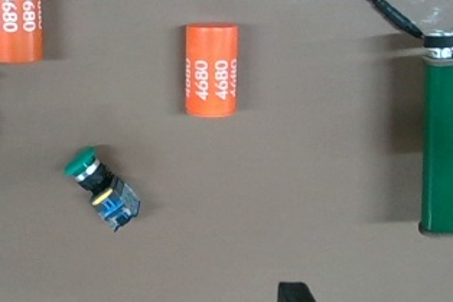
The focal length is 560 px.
The true width of the orange cylinder at <209, 42> is 4.4 centimetres.
Based on the photo, the length of the orange cylinder at <209, 42> is estimated at 8.1 centimetres.
